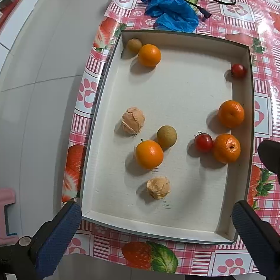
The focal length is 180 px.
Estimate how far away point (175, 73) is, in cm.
25.5
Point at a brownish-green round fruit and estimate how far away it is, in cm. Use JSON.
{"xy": [166, 136], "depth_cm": 22.2}
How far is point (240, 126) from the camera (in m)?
0.232
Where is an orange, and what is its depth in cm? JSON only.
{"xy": [148, 154], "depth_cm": 21.4}
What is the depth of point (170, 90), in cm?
25.3
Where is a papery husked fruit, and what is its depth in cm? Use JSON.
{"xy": [158, 187], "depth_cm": 21.3}
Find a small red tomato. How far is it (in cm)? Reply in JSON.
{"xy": [203, 142], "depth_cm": 22.1}
